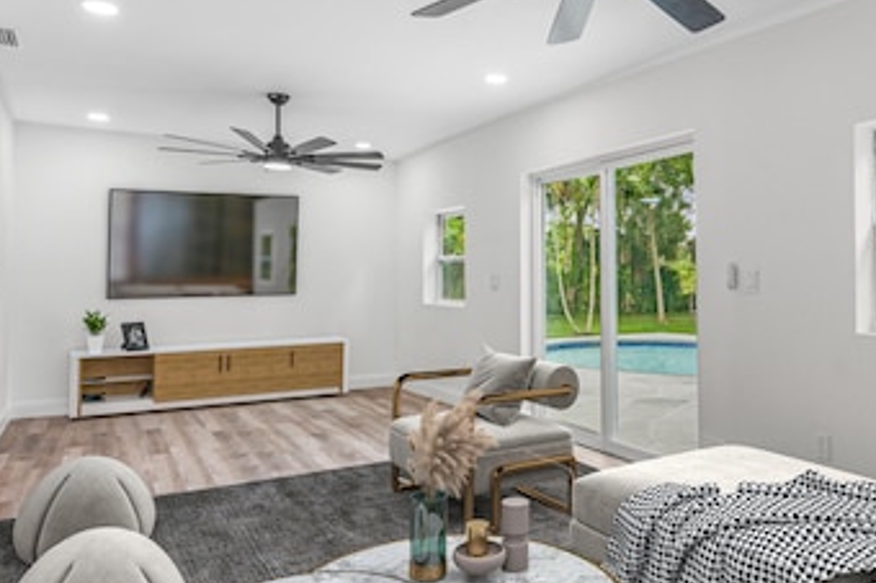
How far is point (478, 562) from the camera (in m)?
2.121
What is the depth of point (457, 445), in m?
2.156
